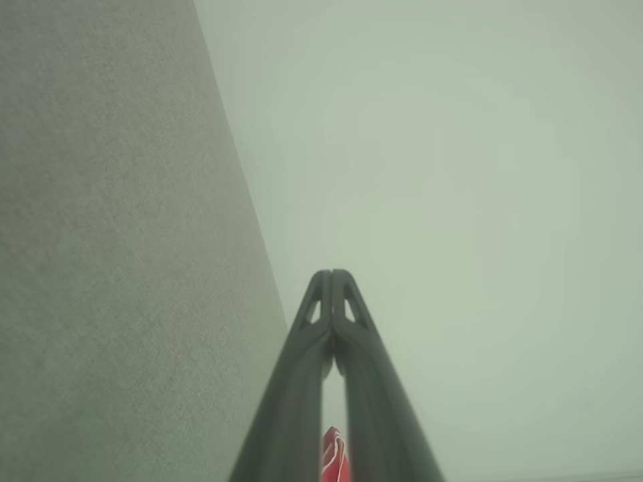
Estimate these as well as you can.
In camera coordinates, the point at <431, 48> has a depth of 0.502m.
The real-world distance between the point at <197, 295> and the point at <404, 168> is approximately 0.417m.
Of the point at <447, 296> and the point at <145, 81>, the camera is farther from the point at <447, 296>.
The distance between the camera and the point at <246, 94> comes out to 0.577m.
